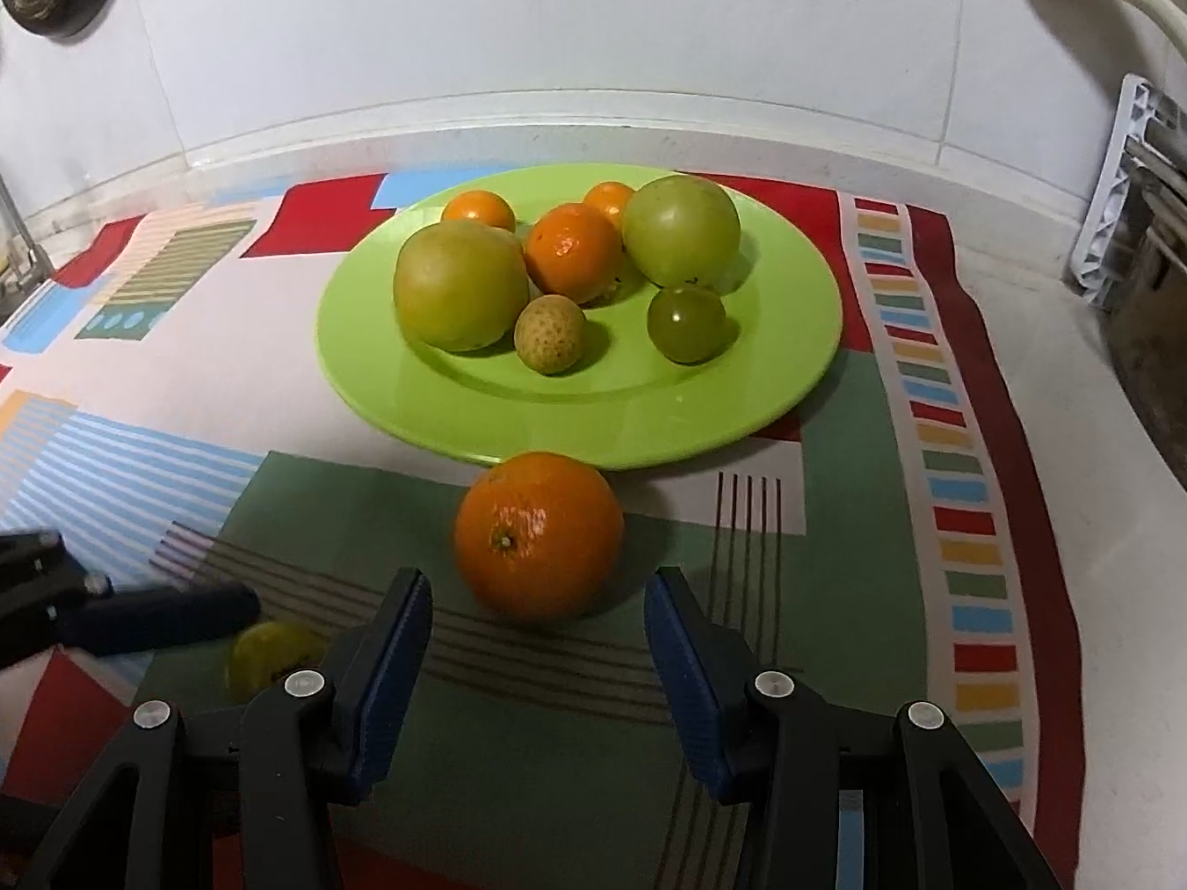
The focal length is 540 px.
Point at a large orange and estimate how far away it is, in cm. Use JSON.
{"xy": [539, 532], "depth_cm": 11.7}
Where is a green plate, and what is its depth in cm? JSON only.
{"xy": [618, 435], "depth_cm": 15.9}
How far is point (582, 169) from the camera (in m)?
0.287
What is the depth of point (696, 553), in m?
0.147
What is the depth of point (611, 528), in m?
0.122
